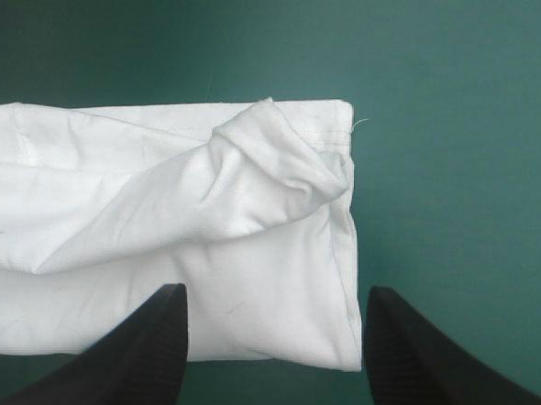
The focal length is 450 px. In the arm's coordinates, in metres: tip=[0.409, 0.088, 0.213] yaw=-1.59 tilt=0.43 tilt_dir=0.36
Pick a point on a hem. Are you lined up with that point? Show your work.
Hem: pixel (349, 228)
Where the gripper would land: (306, 274)
Offset right in the image ≈ 0.020 m
Offset up in the image ≈ 0.021 m
Image right, in the arm's axes = (cos(yaw), sin(yaw)) = (cos(-1.59), sin(-1.59)) = (-0.019, -1.000)
Image up, in the arm's axes = (-sin(yaw), cos(yaw)) = (1.000, -0.019)
Move = offset right × image right + offset up × image up = 0.020 × (-0.019, -1.000) + 0.021 × (1.000, -0.019) = (0.021, -0.020) m
New position = tip + move = (0.409, 0.088) + (0.021, -0.020) = (0.430, 0.068) m
Length of the move = √(0.021² + (-0.020)²) = 0.029 m
Lined up (within 0.02 m)? 0.029 ≥ 0.02, so no
